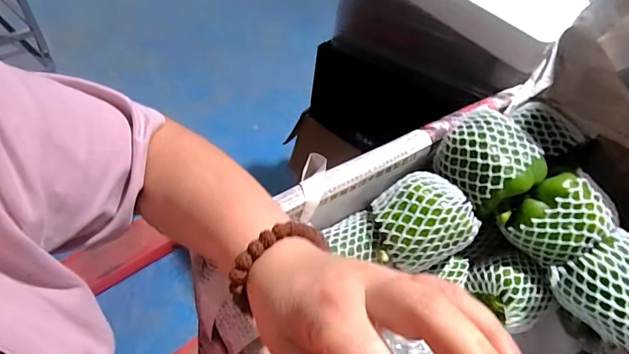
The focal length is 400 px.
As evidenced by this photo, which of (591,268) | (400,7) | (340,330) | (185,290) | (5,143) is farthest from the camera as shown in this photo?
(185,290)

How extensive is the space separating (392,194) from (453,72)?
53.3 cm

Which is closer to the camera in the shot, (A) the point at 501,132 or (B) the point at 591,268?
(B) the point at 591,268

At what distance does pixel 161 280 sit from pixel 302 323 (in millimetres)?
1434

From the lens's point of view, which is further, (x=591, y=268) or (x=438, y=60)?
(x=438, y=60)

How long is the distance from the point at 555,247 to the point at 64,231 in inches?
18.73

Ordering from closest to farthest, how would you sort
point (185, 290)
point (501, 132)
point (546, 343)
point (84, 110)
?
point (84, 110), point (501, 132), point (546, 343), point (185, 290)

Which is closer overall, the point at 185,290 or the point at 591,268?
the point at 591,268

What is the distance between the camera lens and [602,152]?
1.690 feet

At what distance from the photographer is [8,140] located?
0.21 m

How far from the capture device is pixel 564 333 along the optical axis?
52.8cm

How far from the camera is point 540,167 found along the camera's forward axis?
17.60 inches

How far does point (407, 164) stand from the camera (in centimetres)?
47.9

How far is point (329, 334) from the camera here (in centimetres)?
16.5

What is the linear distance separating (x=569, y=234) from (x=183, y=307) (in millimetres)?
1330

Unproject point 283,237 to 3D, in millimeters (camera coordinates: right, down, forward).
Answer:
(-19, 38, 244)

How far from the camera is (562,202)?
433mm

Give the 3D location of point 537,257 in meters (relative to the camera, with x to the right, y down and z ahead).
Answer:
(0.264, 0.096, 0.468)

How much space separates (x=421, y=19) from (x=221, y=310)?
69.8 cm

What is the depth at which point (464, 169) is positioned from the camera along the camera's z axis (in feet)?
1.50

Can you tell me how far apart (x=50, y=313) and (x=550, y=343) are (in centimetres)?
58.0

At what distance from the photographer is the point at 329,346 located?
163 mm

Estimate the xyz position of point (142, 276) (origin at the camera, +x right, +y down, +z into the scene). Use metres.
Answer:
(-0.634, 0.366, 1.455)
